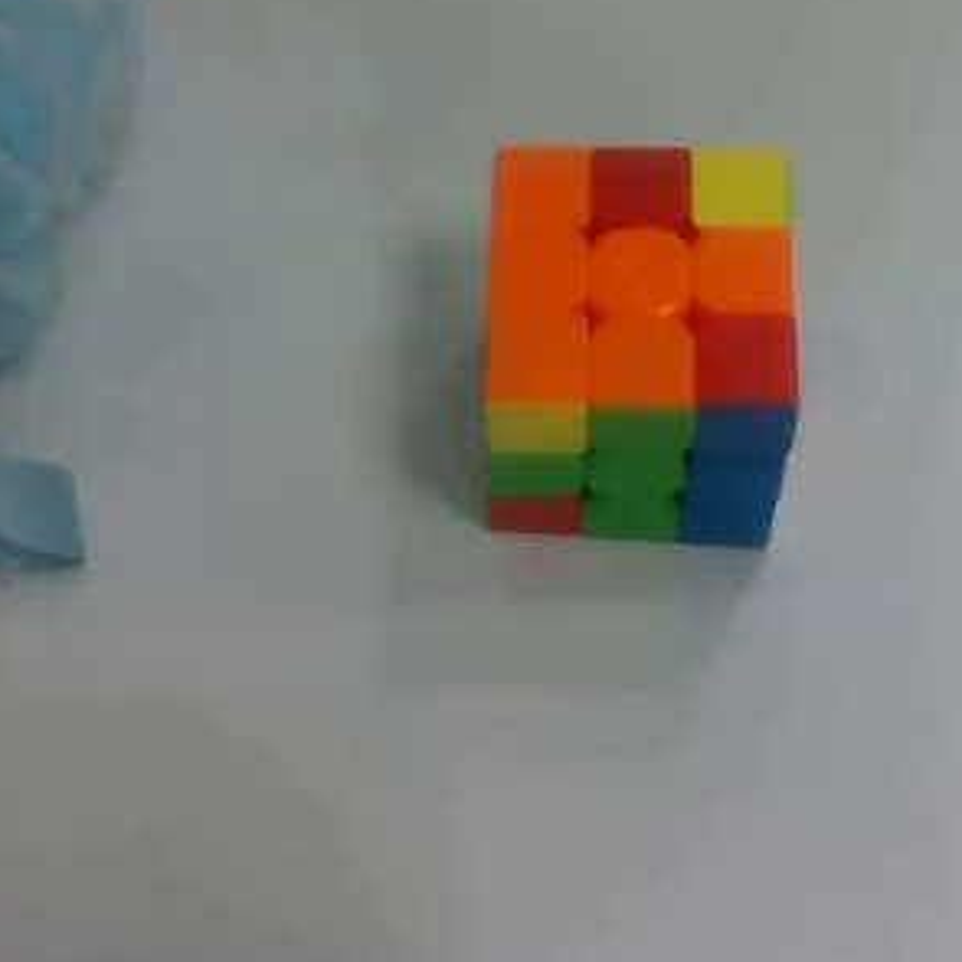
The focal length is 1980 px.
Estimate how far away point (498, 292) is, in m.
0.303
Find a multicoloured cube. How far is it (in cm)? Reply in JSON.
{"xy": [642, 358], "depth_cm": 29.8}
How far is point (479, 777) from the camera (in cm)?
30.7
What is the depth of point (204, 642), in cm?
31.6
